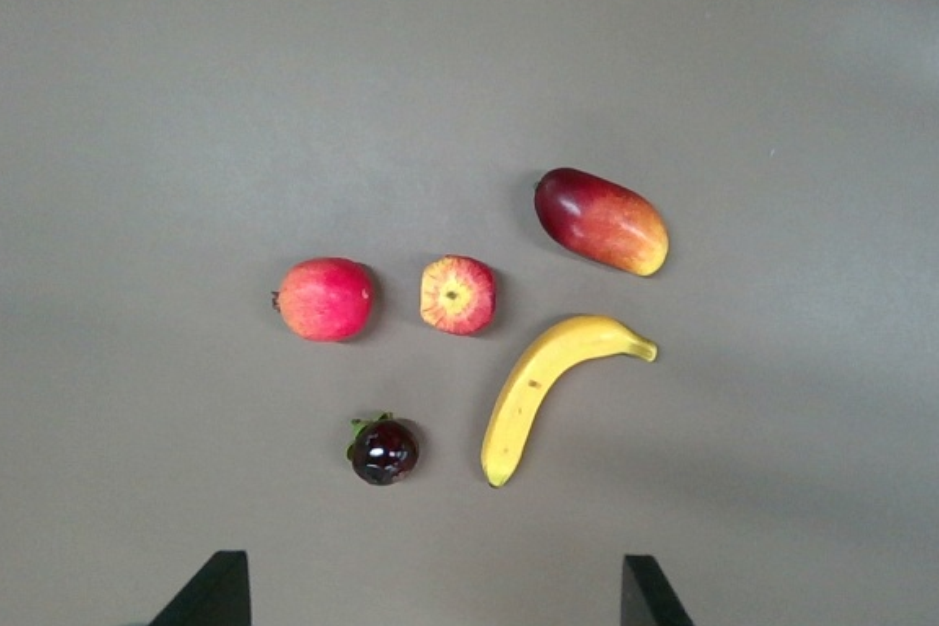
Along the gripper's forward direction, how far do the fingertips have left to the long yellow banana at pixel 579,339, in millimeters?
384 millimeters.
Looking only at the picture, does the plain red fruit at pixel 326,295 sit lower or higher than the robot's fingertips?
Higher.
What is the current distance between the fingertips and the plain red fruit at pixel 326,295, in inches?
15.5 inches.
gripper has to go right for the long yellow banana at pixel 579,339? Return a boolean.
True
